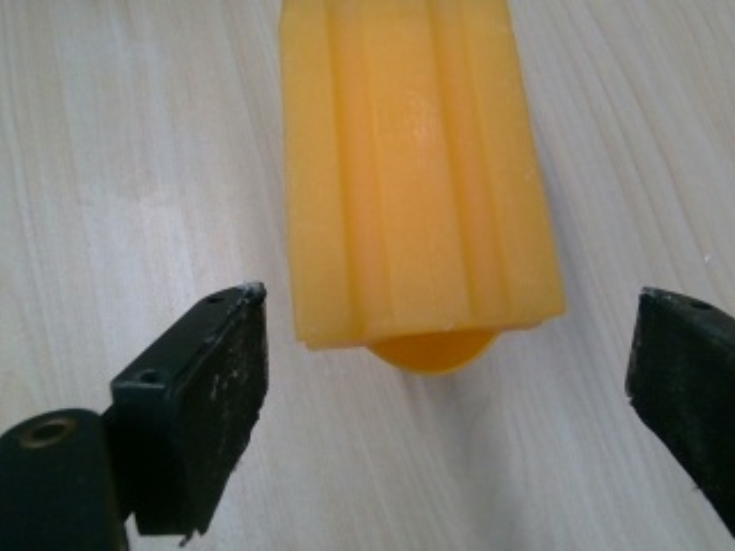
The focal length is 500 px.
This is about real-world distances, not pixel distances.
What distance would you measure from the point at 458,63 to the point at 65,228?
18.5 centimetres

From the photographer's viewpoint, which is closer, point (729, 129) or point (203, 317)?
point (203, 317)

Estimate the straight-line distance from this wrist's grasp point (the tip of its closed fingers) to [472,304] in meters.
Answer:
0.019

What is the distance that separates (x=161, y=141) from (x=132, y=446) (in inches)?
7.92

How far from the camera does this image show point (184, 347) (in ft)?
0.242

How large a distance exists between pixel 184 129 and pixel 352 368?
0.136 metres

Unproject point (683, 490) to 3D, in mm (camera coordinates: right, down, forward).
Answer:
(129, 88, 195)

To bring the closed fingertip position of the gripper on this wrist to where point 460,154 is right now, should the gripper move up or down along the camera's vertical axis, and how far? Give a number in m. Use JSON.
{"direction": "up", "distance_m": 0.040}

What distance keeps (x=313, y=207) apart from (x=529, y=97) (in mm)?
153

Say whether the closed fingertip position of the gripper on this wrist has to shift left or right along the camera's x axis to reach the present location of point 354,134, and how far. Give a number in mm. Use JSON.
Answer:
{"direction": "left", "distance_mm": 19}

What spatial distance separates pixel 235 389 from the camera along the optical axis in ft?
0.271

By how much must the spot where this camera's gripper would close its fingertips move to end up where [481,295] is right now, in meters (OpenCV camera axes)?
(0.014, -0.001, 0.016)

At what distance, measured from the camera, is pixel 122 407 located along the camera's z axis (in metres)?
0.065

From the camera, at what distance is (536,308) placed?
127 millimetres

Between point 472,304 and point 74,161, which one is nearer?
point 472,304

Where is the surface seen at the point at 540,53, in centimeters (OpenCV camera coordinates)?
(8.6, -11.0, 24.2)

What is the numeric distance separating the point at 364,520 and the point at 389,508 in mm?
11

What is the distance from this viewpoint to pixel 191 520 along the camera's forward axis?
2.80 inches

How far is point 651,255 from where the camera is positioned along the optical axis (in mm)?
216

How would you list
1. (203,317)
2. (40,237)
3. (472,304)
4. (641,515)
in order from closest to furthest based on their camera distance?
(203,317) < (472,304) < (641,515) < (40,237)

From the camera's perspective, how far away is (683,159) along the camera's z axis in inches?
8.94

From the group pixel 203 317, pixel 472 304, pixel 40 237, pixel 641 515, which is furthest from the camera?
pixel 40 237

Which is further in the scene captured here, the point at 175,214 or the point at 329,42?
the point at 175,214

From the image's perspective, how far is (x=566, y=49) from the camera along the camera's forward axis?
0.242 m

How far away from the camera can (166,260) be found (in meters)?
0.223

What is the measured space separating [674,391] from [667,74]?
8.66 inches

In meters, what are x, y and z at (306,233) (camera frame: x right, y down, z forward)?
(-0.016, -0.011, 0.134)
